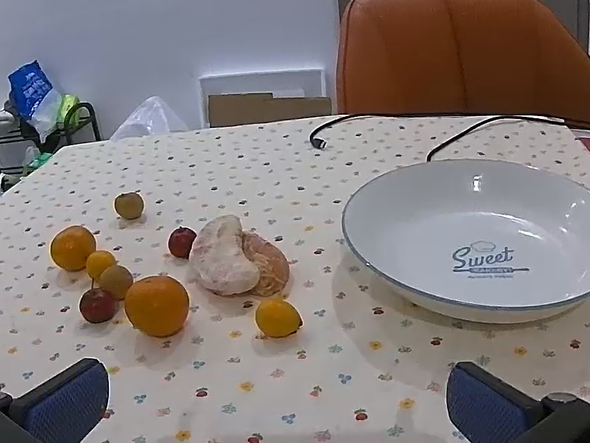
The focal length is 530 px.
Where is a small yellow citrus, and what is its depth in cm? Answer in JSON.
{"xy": [277, 317], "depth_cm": 32.2}
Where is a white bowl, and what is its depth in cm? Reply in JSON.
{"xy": [485, 246], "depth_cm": 38.2}
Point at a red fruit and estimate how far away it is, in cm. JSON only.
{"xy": [97, 305], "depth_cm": 35.9}
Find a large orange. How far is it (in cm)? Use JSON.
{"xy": [156, 306], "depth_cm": 33.1}
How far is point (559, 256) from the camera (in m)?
0.36
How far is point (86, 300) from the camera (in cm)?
36.1
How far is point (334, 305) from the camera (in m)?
0.35
